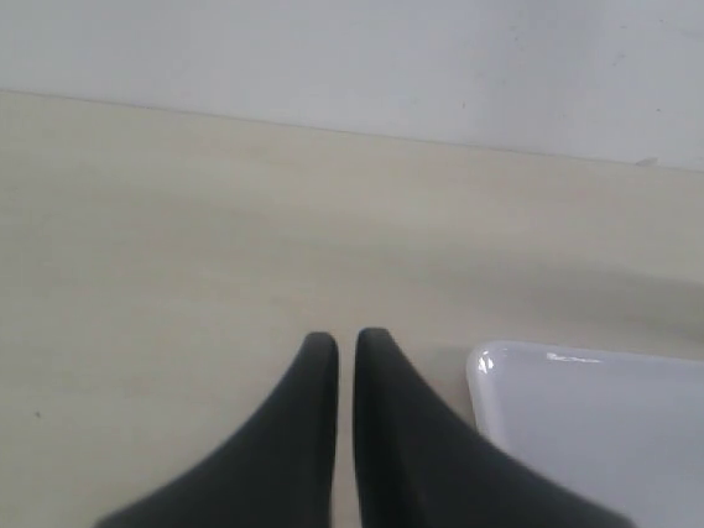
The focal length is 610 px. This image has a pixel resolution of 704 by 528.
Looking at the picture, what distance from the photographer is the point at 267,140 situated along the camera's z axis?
0.631 m

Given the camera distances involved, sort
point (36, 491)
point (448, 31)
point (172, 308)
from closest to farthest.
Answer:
point (36, 491) < point (172, 308) < point (448, 31)

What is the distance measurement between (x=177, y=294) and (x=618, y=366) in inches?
11.59

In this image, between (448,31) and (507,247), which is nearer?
(507,247)

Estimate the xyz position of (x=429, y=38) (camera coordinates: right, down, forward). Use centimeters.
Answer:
(7.7, -22.3, 59.7)

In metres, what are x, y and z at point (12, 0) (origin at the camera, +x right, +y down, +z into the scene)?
(-0.334, -0.260, 0.594)

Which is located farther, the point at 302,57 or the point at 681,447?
the point at 302,57

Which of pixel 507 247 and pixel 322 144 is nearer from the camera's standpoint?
pixel 507 247

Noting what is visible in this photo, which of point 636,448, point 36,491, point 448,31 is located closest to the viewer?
point 36,491

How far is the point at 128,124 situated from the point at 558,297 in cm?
45.2

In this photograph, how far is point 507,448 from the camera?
1.122 feet

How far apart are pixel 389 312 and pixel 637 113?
0.398 meters

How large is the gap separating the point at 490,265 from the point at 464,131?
0.224 metres

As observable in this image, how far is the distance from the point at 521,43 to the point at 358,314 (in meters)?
0.350

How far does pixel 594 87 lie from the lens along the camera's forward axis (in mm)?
625

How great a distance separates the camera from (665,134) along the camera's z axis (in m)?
0.656

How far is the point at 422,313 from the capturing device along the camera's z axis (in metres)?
0.429

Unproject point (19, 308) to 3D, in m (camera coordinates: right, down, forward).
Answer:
(-0.209, 0.028, 0.386)

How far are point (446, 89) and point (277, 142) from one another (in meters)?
0.184

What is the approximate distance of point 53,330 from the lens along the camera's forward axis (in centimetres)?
37.4

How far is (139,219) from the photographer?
48.3 cm

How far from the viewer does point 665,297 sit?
479 millimetres

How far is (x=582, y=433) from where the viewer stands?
0.358m
